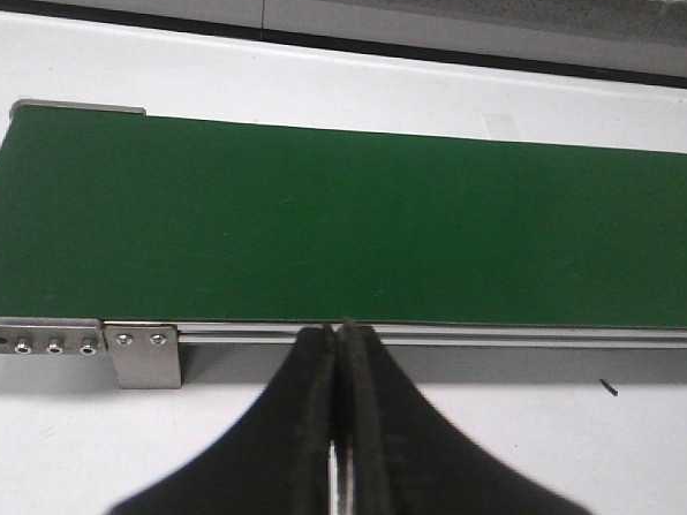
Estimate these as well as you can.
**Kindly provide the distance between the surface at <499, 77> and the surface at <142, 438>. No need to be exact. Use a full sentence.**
The direct distance between the surface at <499, 77> and the surface at <142, 438> works out to 47 cm.

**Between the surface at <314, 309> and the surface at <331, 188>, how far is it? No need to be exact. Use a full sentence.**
The surface at <331, 188> and the surface at <314, 309> sit about 9 cm from each other.

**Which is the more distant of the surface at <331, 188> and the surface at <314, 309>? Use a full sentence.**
Comparing how far the surface at <331, 188> and the surface at <314, 309> are from the camera, the farther is the surface at <331, 188>.

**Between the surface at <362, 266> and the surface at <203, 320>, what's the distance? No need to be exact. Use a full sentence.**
The distance from the surface at <362, 266> to the surface at <203, 320> is 9 cm.

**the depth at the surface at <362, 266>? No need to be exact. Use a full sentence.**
The distance between the lens and the surface at <362, 266> is 32 cm.

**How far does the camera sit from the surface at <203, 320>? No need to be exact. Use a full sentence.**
From where the picture was taken, the surface at <203, 320> is about 28 cm away.

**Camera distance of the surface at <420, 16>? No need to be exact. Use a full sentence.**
From the lens, the surface at <420, 16> is about 53 cm away.

